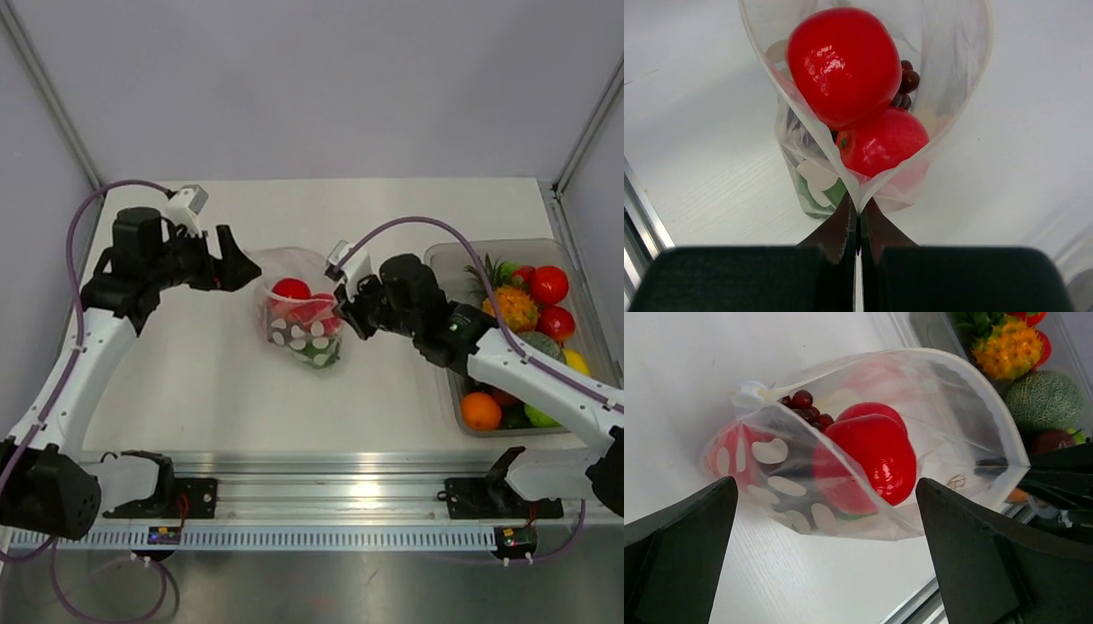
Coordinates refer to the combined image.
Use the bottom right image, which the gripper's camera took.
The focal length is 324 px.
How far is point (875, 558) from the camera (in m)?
0.44
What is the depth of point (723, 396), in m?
0.38
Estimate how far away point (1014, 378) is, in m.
0.56
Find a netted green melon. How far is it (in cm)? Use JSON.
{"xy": [1047, 397], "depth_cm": 51.2}
